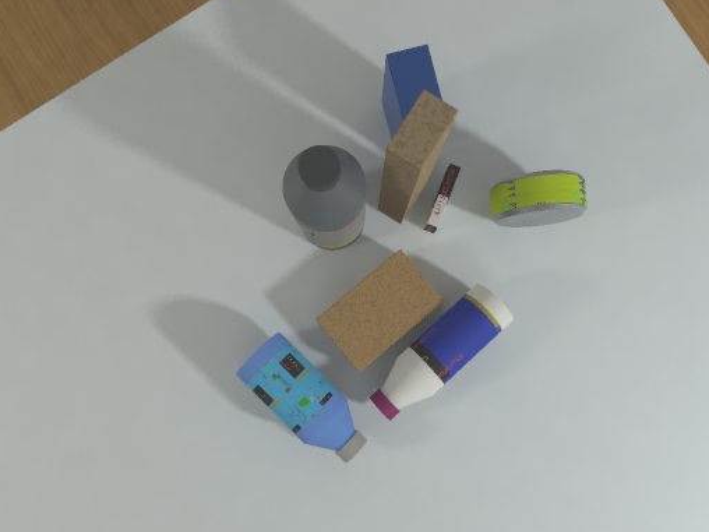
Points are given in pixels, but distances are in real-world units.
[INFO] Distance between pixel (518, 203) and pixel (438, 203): 7.9 cm
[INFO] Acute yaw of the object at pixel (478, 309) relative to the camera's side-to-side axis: 43°
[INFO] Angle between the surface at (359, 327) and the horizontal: 0°
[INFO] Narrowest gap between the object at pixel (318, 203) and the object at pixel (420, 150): 1.4 cm
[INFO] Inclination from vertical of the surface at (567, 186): 71°
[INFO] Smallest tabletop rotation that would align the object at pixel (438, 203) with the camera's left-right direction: 69°
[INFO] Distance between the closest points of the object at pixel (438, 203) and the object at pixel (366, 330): 3.5 cm
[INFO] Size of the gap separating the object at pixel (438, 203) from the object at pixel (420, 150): 1.4 cm
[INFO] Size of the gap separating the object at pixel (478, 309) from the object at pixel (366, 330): 0.9 cm
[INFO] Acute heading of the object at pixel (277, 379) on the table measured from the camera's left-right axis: 45°
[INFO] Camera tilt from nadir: 7°
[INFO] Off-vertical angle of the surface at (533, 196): 67°
